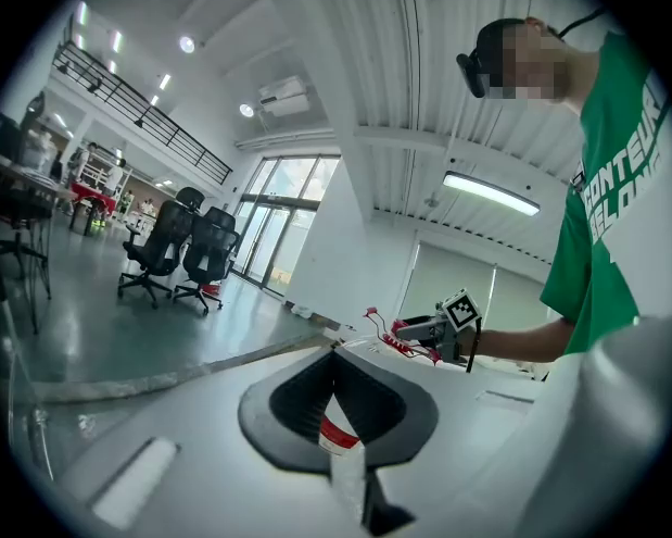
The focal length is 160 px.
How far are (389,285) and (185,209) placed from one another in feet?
10.538

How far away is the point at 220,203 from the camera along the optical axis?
5240 mm

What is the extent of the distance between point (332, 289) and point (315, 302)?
0.467 m

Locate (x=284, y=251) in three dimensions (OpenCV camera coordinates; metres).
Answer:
(-1.368, -0.469, 4.297)

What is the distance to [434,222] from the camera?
9.720 feet

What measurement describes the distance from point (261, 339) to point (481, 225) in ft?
12.505

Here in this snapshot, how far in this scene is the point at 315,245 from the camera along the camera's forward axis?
3.687 meters

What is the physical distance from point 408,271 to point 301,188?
3766 millimetres

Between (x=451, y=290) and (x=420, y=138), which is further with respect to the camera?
(x=451, y=290)

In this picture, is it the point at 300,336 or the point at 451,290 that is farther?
the point at 451,290

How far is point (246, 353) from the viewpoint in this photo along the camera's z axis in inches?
48.90

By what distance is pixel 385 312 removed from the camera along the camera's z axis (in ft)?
9.850

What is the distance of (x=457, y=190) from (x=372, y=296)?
2265 mm

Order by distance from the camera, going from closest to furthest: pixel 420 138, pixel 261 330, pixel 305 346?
1. pixel 420 138
2. pixel 261 330
3. pixel 305 346

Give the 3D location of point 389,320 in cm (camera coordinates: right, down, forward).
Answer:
(100.2, 96.1, 295.6)

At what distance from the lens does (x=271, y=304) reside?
319.7 centimetres

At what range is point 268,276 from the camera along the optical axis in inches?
168.80

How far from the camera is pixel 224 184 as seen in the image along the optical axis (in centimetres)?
547.1

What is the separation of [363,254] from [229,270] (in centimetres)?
241.6

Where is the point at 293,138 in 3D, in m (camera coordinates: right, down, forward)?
(-1.349, -4.218, 4.426)

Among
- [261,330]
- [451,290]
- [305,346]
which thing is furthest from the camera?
[451,290]

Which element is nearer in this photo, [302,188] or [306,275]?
[306,275]

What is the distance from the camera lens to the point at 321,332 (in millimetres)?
3021
